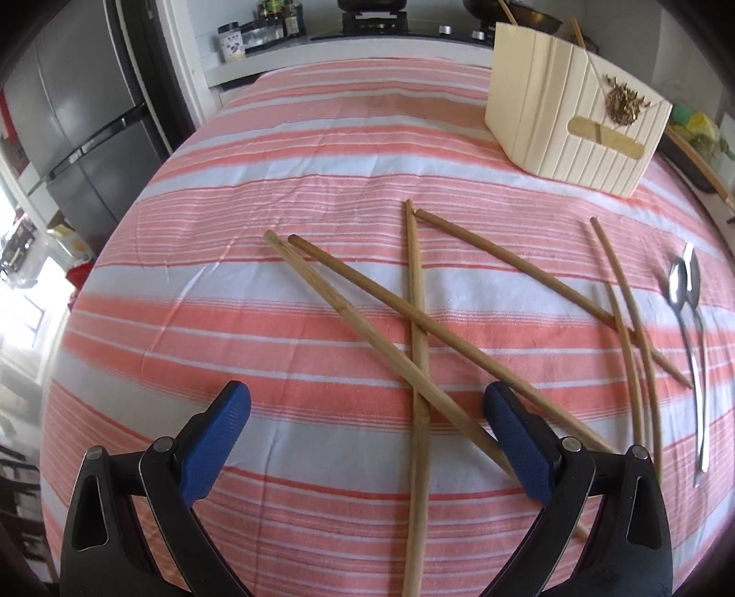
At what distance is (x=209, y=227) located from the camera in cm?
17.4

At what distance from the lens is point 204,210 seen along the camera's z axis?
0.19 metres

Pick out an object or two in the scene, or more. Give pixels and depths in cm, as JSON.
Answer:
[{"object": "striped tablecloth", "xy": [285, 152], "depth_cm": 21.7}]

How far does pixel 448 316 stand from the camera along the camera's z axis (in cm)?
13.0

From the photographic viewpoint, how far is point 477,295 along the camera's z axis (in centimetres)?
13.5

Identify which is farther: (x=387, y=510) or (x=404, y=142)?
(x=404, y=142)

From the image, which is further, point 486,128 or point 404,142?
point 486,128

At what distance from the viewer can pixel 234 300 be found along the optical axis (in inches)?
5.56

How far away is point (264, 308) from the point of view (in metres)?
0.14

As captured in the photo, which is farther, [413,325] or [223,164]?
[223,164]

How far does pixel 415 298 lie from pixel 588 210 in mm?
177

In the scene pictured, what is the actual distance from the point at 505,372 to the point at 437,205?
11.1 centimetres

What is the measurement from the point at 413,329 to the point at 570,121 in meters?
0.20

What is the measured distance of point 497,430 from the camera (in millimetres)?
91

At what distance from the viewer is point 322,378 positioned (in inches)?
4.65

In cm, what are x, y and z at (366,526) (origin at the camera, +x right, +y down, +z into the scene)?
(0.1, 8.5, 8.5)

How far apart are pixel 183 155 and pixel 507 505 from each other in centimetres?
41.1

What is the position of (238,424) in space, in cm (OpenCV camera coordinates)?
(-5.0, 4.7, 9.7)
